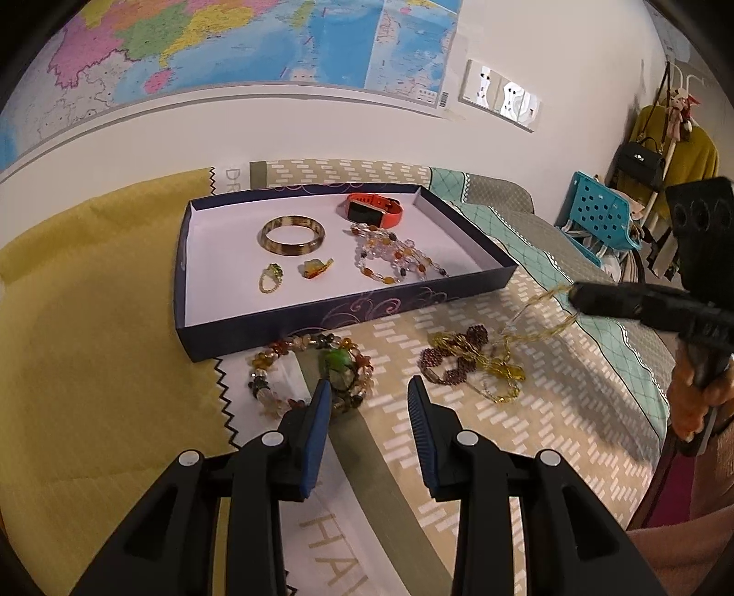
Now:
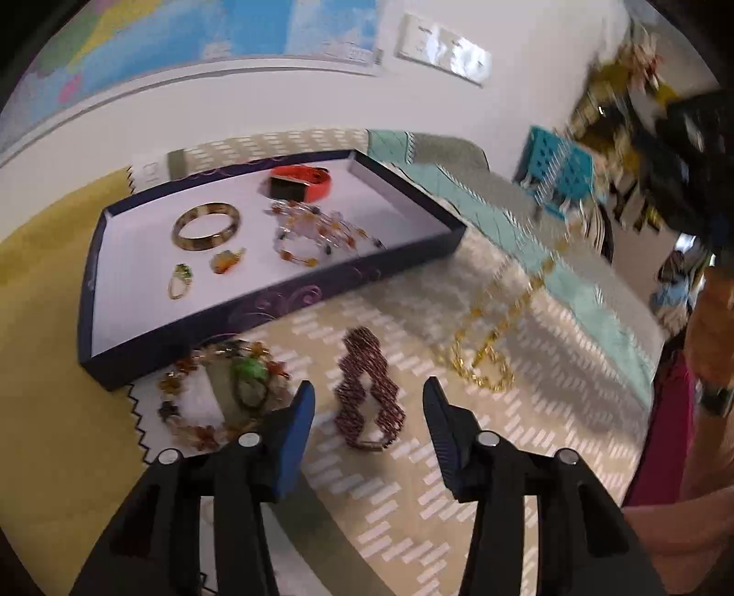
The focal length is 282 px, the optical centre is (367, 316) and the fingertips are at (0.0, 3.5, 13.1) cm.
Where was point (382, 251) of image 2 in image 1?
[446, 278]
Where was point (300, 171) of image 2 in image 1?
[374, 199]
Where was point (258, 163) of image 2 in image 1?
[337, 187]
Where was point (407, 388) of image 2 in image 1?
[471, 390]
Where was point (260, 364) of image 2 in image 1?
[349, 355]
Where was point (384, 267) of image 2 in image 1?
[448, 292]
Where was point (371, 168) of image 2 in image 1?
[435, 205]
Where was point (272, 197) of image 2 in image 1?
[350, 220]
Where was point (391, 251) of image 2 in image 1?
[453, 279]
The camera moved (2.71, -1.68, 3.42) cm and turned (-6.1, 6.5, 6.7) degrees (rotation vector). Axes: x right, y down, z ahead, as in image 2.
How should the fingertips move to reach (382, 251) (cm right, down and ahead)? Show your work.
Same point in image 1: (446, 278)
Lens distortion: too large to triangulate
Depth ~ 18.1 cm
Right of the camera = (x - centre x) * depth / focal length = (382 - 367) * 18.1 / 282 = 1.0 cm
Down from the camera = (y - centre y) * depth / focal length = (251 - 316) * 18.1 / 282 = -4.2 cm
Offset = (right, down, depth) - fingertips = (1.0, -4.2, 18.1) - (0.0, 3.5, 13.1) = (1.0, -7.7, 5.0) cm
Between the fingers? no
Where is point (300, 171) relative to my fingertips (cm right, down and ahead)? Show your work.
Same point in image 1: (374, 199)
Lens distortion: too large to triangulate
Depth ~ 27.5 cm
Right of the camera ~ -7.4 cm
Down from the camera ~ -16.1 cm
Offset = (right, down, depth) - fingertips = (-7.4, -16.1, 27.5) - (0.0, 3.5, 13.1) = (-7.4, -19.6, 14.4) cm
Between the fingers? no
